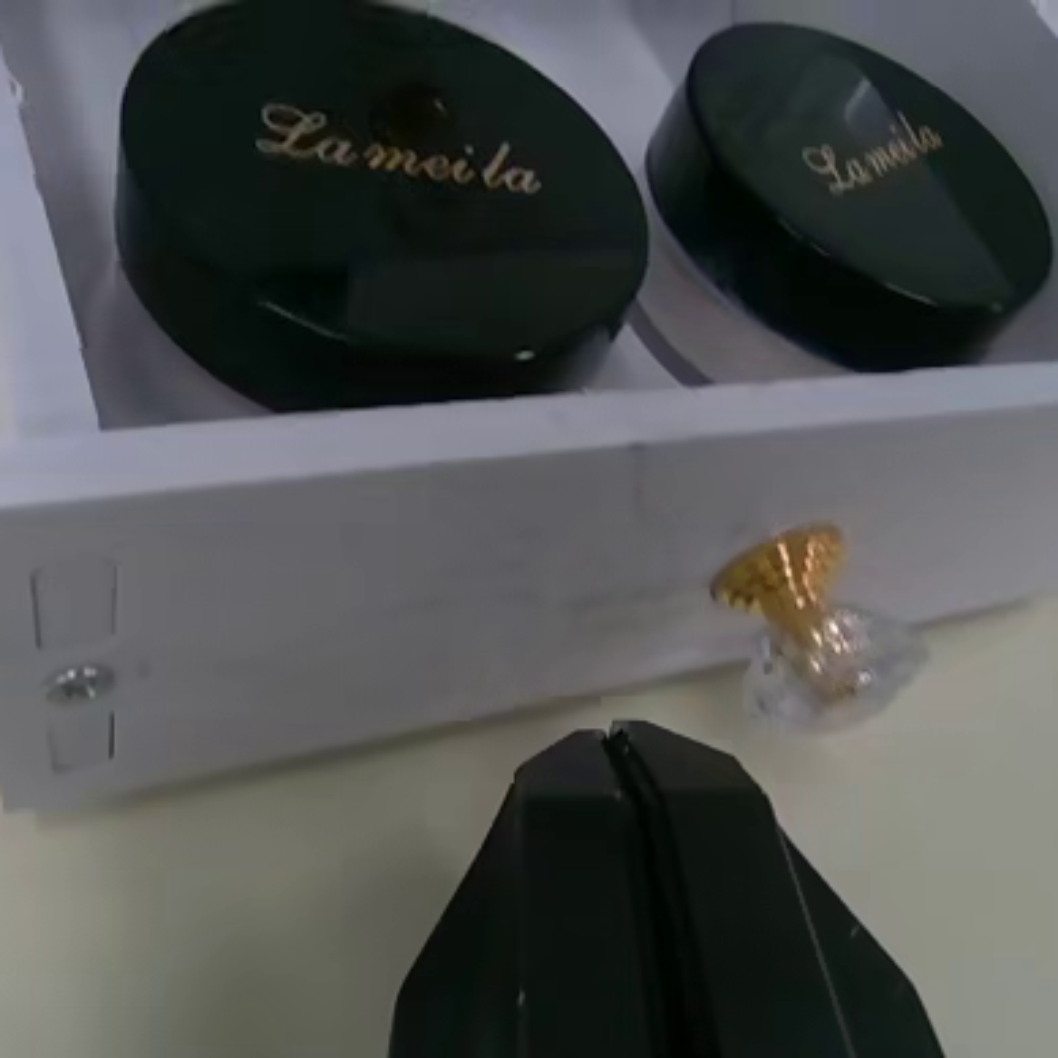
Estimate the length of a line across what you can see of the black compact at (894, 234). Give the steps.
Actual span ~ 4.7 cm
Opposite edges: (678, 91), (1013, 314)
Span in pixels = sqrt((1013 - 678)**2 + (314 - 91)**2) = 402 px
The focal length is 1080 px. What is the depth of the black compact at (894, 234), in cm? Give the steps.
Depth = focal length * actual span / span in pixels = 1080 * 4.7 / 402 = 12.6 cm
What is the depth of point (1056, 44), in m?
0.141
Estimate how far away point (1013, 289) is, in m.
0.126
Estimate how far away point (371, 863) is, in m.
0.106
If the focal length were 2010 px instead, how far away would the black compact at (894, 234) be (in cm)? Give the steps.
Depth = focal length * actual span / span in pixels = 2010 * 4.7 / 402 = 23.5 cm
